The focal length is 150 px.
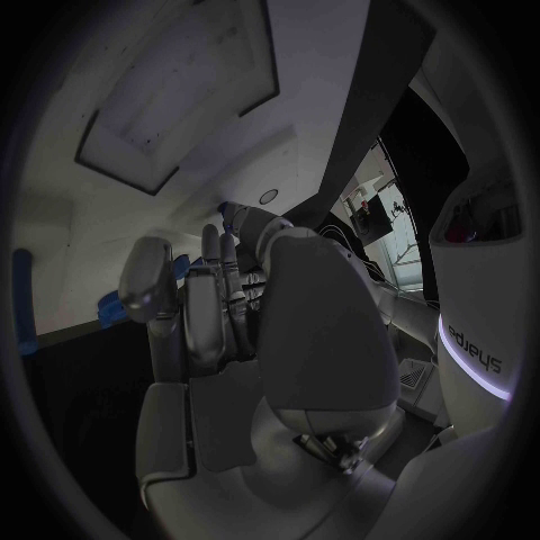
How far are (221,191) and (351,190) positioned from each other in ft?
4.90

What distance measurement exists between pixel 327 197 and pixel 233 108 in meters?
0.30

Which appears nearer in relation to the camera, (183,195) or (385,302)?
(183,195)

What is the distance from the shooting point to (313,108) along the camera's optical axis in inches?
2.88

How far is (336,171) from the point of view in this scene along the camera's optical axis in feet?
0.64

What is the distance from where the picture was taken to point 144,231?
0.09 m

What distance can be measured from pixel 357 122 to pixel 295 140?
0.247ft

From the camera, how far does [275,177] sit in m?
0.13

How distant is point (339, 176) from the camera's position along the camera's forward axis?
21.6 centimetres

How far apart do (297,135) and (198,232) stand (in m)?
0.11

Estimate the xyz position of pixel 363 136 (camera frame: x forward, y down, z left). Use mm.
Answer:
(132, -127, -116)

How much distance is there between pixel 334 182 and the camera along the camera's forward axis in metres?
0.23

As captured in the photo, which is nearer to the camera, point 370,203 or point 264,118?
point 264,118

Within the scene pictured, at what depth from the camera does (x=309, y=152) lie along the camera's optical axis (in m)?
0.12

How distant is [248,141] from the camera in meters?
0.08

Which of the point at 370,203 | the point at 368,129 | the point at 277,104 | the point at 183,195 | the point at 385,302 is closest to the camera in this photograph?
the point at 277,104

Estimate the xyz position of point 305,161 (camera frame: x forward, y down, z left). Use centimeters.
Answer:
(12.9, -8.3, -3.7)

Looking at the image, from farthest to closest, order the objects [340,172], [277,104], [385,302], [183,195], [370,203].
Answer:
[370,203] > [385,302] > [340,172] > [183,195] > [277,104]

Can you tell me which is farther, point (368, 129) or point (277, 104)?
point (368, 129)

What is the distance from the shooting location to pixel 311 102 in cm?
6.8

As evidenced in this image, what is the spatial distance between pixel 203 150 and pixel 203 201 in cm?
4.3

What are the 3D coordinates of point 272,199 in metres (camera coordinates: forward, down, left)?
(0.165, -0.064, -0.007)

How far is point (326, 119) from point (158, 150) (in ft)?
0.36
